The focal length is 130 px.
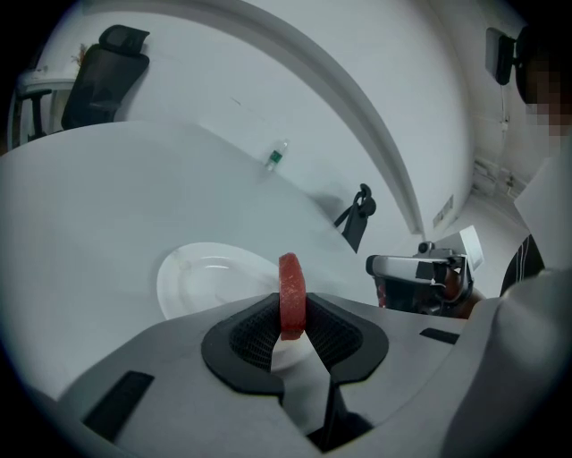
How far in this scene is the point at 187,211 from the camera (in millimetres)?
161

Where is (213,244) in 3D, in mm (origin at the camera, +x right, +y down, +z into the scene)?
(-87, 18, 143)

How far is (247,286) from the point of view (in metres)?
0.141

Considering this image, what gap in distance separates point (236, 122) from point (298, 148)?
1.327 ft

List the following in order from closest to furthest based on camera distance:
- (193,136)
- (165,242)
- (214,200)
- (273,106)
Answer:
1. (165,242)
2. (214,200)
3. (193,136)
4. (273,106)

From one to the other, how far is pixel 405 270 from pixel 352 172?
103.6 cm

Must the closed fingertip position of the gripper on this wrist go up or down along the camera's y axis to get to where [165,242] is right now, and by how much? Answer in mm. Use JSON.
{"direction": "up", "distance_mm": 39}

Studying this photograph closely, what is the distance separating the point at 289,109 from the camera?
64.0 cm

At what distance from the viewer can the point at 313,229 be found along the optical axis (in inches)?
18.05

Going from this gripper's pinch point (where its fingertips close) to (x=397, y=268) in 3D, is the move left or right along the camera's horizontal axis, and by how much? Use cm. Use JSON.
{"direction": "right", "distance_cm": 10.5}

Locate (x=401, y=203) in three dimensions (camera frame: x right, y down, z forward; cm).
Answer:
(128.0, -28.7, 125.7)

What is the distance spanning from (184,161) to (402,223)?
211.8 centimetres

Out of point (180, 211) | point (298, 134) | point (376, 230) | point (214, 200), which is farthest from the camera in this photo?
point (376, 230)

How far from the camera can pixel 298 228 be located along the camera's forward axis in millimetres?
378

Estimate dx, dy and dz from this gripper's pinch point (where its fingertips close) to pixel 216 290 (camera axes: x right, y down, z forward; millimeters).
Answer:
(-78, 7, 6)

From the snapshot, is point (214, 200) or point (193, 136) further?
point (193, 136)

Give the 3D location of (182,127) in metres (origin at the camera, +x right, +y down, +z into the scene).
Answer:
(-0.447, -0.429, 0.402)

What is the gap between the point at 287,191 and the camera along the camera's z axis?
2.031 feet

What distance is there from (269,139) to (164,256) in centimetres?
84.5

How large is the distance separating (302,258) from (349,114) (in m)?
0.992

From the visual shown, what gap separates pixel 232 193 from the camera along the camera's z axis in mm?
281

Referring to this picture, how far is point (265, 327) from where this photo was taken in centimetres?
8.5

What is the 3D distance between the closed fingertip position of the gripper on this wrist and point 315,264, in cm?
18.7

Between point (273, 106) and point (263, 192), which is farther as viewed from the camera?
point (273, 106)

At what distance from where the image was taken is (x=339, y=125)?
73.2 cm

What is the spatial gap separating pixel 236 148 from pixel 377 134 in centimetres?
98.5

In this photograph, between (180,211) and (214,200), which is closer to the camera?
(180,211)
